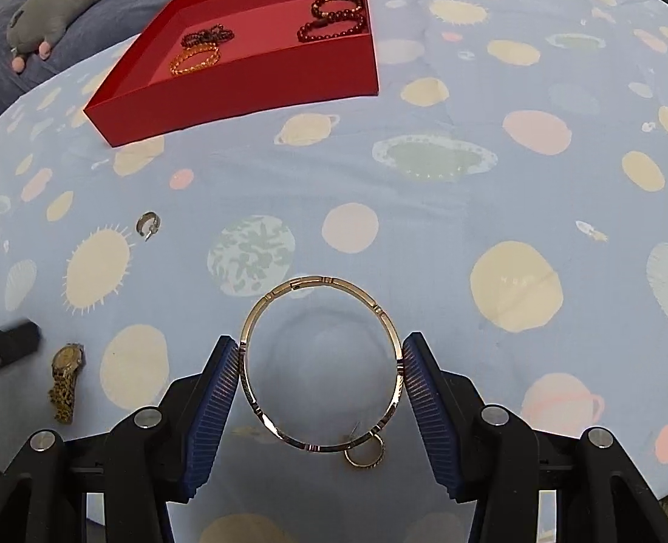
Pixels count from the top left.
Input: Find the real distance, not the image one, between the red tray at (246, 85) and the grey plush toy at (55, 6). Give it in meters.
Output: 1.180 meters.
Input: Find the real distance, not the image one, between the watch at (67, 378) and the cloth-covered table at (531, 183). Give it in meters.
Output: 0.294 meters.
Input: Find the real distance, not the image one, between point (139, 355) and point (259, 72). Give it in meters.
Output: 0.195 meters.
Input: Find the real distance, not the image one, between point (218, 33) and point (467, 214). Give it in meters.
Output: 0.341 meters.
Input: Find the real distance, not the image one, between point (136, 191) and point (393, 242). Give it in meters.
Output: 0.191 meters.
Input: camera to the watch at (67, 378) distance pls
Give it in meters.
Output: 0.176 meters.
